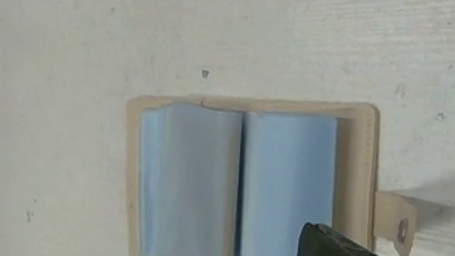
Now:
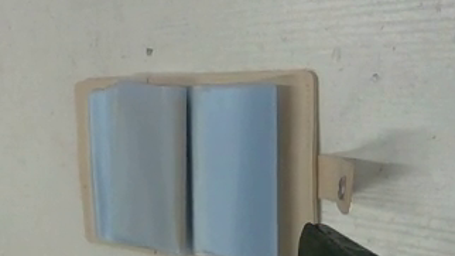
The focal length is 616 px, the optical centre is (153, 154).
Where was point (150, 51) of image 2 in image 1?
[206, 73]
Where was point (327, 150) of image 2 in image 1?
[385, 187]
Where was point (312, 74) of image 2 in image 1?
[374, 108]
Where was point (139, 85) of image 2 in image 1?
[193, 107]
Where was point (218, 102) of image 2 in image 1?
[274, 130]
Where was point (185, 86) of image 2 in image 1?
[241, 112]
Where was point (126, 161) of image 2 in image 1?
[175, 183]
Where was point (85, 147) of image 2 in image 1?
[133, 164]
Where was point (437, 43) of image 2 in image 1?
out of view
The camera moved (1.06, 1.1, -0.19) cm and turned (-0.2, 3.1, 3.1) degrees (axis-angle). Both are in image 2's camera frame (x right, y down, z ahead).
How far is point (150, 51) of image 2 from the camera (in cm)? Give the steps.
Match in image 1: (206, 73)
Lens distortion: small
Corrected for the turn = (206, 73) rotated by (0.2, -3.1, -3.1) degrees = (168, 69)
Disparity in x = 168 − 150 = 18 px
Pixels from centre = 168 − 153 = 15 px
Depth = (focal length × move right − pixels from centre × move ahead) / disparity = (616 × 1.06 − 15 × (-0.19)) / 18 = (652.96 − (-2.85)) / 18 = 655.81 / 18 = 36.4 cm
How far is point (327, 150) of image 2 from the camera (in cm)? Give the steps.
Match in image 1: (385, 187)
Lens distortion: small
Corrected for the turn = (385, 187) rotated by (0.2, -3.1, -3.1) degrees = (349, 173)
Disparity in y = 173 − 150 = 23 px
Pixels from centre = 173 − 154 = 19 px
Depth = (focal length × move down − pixels from centre × move ahead) / disparity = (616 × 1.1 − 19 × (-0.19)) / 23 = (677.6 − (-3.61)) / 23 = 681.21 / 23 = 29.6 cm
